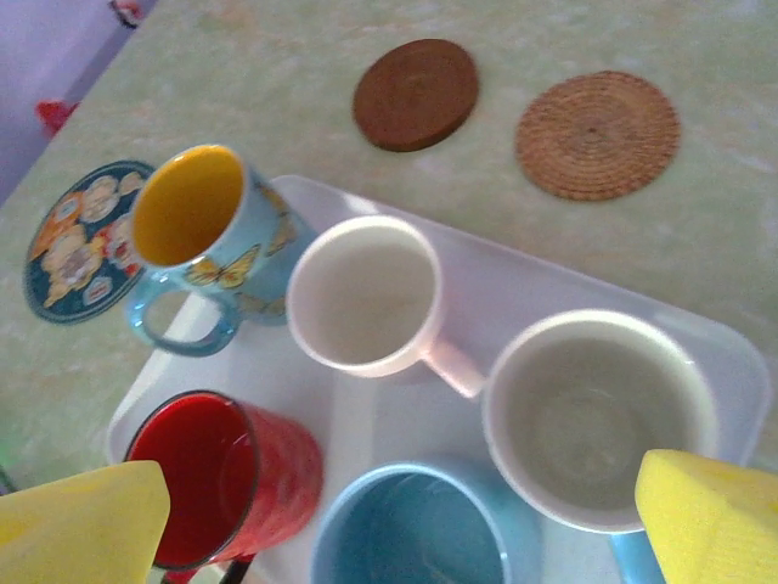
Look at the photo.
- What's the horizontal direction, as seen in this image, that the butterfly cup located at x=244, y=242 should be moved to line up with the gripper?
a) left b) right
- b)
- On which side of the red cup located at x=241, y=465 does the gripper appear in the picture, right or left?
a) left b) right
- b)
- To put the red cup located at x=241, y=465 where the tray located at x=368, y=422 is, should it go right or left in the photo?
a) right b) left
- a)
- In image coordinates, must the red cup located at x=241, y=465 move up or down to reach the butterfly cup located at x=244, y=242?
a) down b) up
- b)
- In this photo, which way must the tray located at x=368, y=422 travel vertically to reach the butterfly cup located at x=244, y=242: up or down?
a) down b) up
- b)
